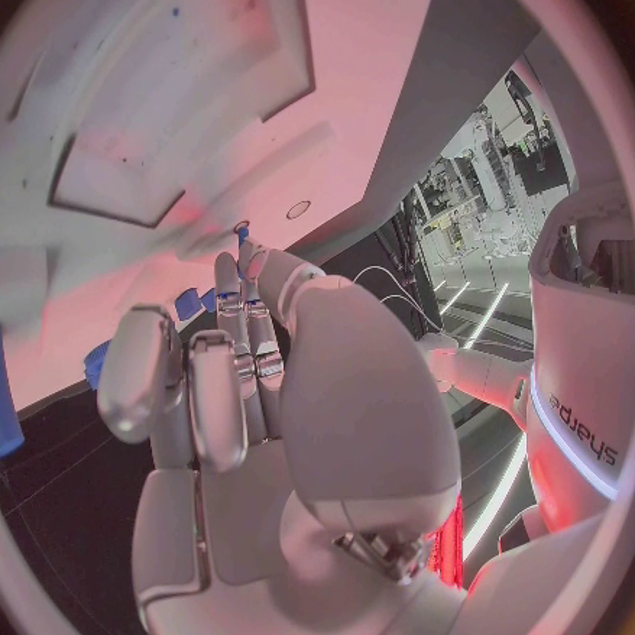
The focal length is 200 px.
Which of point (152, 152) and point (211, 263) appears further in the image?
point (211, 263)

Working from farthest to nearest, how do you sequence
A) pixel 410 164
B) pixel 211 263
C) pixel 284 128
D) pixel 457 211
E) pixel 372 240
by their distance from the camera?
pixel 457 211, pixel 372 240, pixel 410 164, pixel 211 263, pixel 284 128

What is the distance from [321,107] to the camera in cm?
7.1

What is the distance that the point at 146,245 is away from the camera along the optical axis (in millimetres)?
76

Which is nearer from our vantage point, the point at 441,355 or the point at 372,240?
the point at 441,355

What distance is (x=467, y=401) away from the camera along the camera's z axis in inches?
117.50

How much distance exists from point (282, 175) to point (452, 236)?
12.328 ft

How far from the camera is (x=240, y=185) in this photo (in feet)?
0.287

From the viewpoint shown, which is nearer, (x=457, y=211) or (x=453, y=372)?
(x=453, y=372)

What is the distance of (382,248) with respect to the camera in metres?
0.649

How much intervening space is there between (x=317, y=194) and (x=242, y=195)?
0.258 ft

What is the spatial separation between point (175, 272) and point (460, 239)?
394.3cm

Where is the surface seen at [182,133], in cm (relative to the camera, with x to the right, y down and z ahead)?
(-3.3, -3.8, 3.3)

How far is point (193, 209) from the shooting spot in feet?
0.260

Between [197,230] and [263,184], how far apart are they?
4.5 cm

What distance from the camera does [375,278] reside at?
0.653 metres

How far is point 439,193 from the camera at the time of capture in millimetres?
3025

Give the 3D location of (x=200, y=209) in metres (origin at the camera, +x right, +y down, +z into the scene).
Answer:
(-0.059, -0.045, 0.082)

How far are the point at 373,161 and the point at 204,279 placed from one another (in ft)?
0.585

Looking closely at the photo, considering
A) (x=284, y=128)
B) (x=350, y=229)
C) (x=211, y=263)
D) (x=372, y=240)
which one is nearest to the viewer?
(x=284, y=128)

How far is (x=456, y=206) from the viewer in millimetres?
2546

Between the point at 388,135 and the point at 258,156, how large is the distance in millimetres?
111

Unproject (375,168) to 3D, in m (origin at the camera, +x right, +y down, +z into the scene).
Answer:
(0.060, -0.120, 0.172)
